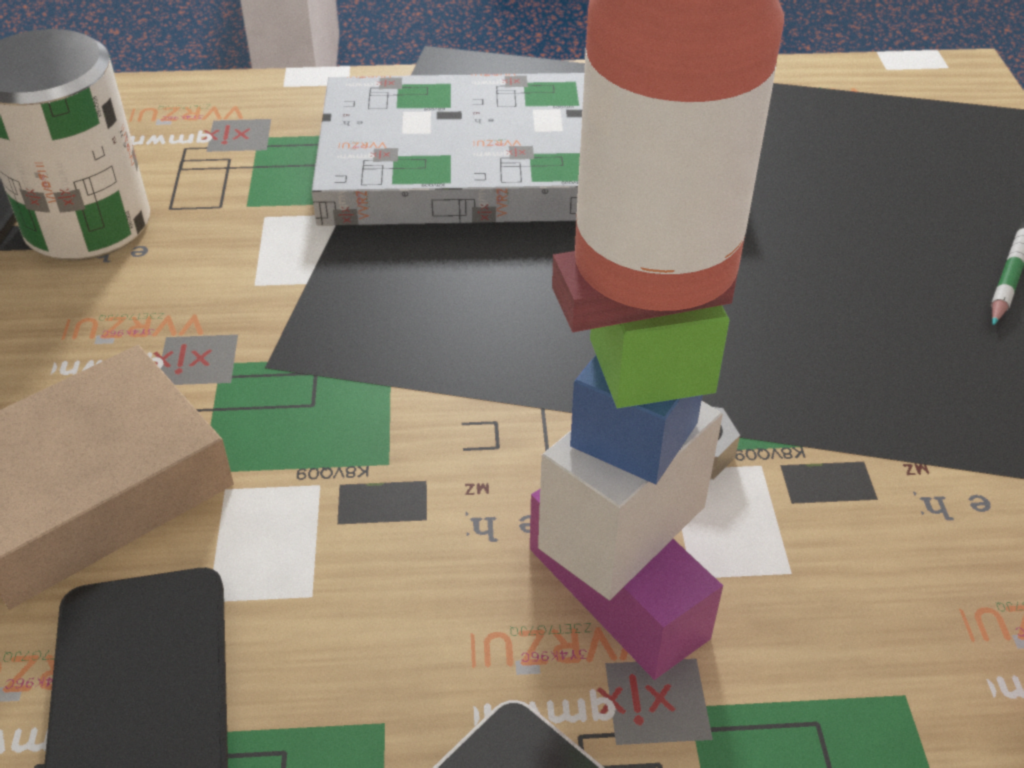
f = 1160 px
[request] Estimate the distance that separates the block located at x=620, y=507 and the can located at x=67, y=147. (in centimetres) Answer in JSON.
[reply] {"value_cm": 38.0}
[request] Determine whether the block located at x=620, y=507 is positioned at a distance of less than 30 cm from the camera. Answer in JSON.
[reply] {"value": false}
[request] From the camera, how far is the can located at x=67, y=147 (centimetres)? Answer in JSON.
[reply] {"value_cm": 61.8}
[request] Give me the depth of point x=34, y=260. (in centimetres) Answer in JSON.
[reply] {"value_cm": 67.3}
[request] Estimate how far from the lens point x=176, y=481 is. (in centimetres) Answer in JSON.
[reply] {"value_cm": 52.7}
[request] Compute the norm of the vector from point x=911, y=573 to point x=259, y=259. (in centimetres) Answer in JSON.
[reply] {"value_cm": 39.3}
